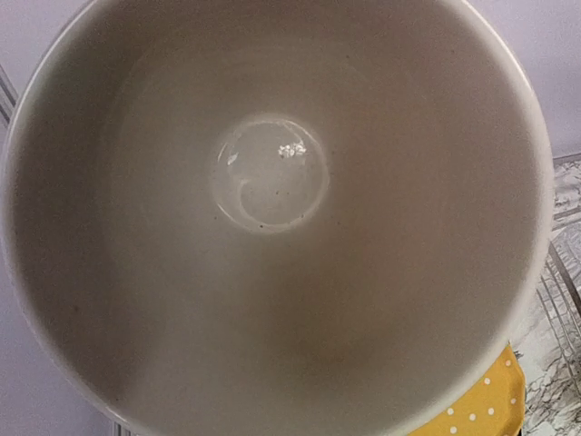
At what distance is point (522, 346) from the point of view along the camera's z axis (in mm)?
320

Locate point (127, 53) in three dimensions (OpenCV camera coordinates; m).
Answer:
(-0.035, -0.036, 0.051)

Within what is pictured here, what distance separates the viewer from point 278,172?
0.121 metres

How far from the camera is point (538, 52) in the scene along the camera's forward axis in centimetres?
34.3

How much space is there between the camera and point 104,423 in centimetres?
34.7

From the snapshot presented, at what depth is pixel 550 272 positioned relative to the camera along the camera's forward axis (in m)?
0.373

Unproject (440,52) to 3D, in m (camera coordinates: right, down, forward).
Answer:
(0.027, -0.033, 0.048)

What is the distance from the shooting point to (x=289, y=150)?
12.0 cm

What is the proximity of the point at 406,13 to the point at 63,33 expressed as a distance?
0.063 metres

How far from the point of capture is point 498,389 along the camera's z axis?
0.260 m

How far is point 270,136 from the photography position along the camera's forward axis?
0.389 ft

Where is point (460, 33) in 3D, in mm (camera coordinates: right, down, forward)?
(29, -34, 42)

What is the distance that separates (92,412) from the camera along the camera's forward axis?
0.331 meters

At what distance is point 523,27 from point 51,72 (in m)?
0.553
